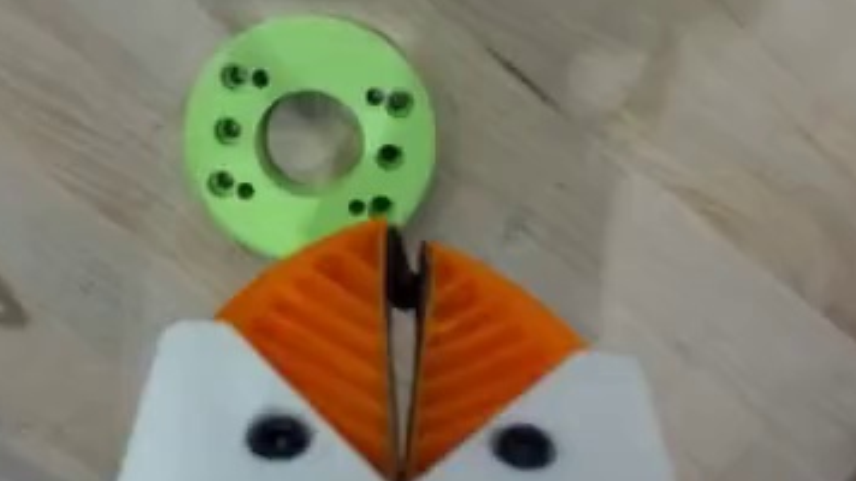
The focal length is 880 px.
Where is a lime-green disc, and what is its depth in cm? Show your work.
Position in the image: (306, 54)
Opposite edges: (185, 163), (426, 96)
Size in pixels = sqrt((426 - 185)**2 + (163 - 96)**2) = 250 px
Actual size ~ 8.8 cm
Depth = focal length * actual size / size in pixels = 880 * 8.8 / 250 = 31.0 cm
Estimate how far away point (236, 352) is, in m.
0.152
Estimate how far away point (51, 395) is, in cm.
34.8
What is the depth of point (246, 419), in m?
0.138
